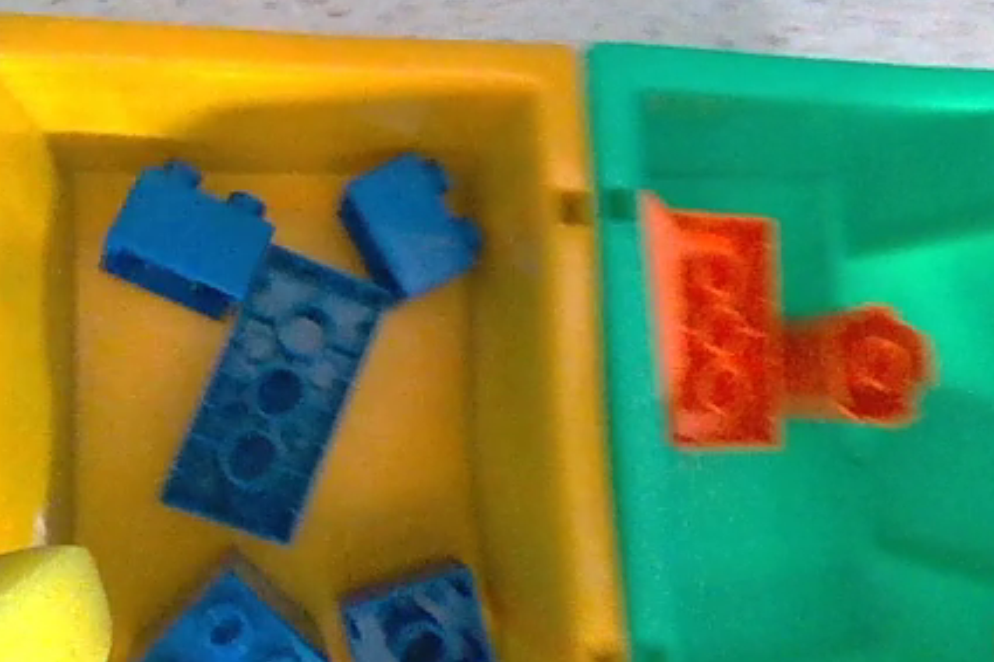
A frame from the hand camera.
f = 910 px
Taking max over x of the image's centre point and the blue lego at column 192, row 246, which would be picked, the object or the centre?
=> The centre.
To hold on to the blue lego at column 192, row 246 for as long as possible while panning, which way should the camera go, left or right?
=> Left.
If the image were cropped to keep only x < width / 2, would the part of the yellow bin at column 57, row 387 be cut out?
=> No.
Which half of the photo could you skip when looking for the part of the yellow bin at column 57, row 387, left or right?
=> Right.
